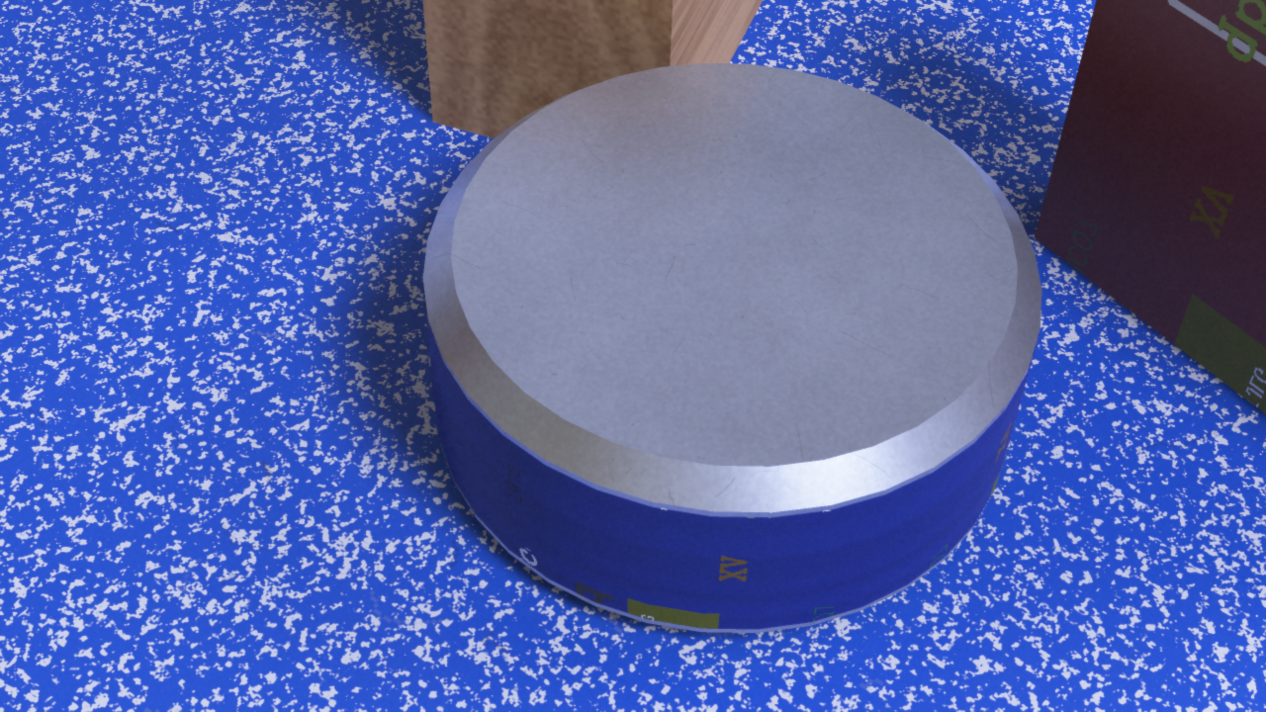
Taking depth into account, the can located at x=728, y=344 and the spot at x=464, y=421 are 3.7 cm apart.
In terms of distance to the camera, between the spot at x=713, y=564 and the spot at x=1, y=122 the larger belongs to the spot at x=1, y=122.
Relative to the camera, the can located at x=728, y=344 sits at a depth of 23.5 cm.
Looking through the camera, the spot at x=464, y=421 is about 24.0 cm away.
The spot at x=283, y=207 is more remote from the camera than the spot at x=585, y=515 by 7.0 cm.
